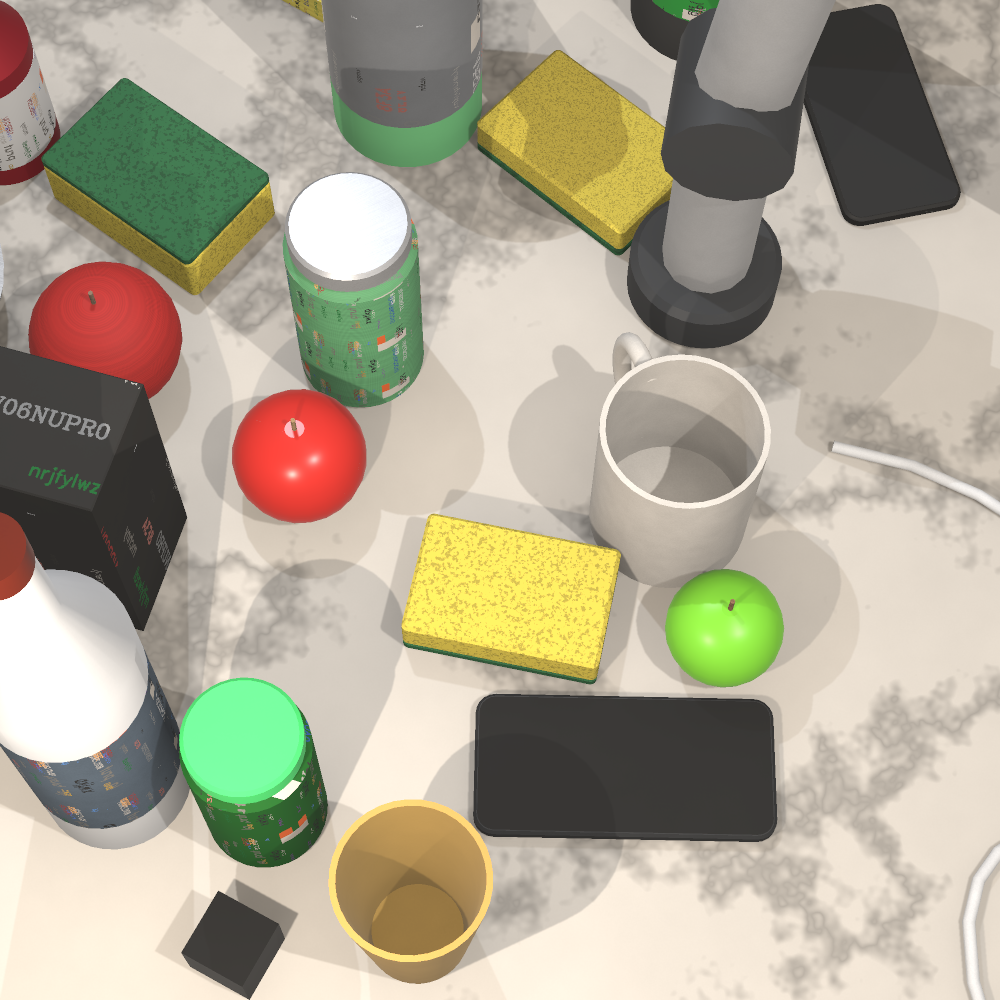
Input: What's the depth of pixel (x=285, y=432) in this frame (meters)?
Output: From the lens, pixel (x=285, y=432) is about 1.041 meters away.
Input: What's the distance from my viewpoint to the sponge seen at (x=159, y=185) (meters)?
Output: In camera coordinates, the sponge seen at (x=159, y=185) has a depth of 1.130 meters.
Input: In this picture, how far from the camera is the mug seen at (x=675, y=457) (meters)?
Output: The mug seen at (x=675, y=457) is at a depth of 1.105 meters.
